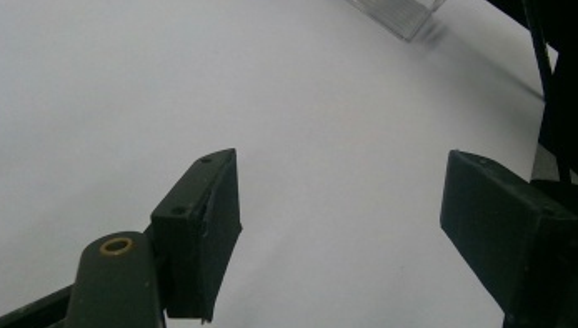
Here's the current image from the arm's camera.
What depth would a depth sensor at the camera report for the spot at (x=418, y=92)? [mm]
310
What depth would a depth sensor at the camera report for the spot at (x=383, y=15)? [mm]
360
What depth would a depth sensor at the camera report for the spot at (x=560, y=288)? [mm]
71
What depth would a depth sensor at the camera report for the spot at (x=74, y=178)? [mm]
173
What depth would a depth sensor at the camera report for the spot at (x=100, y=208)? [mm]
169
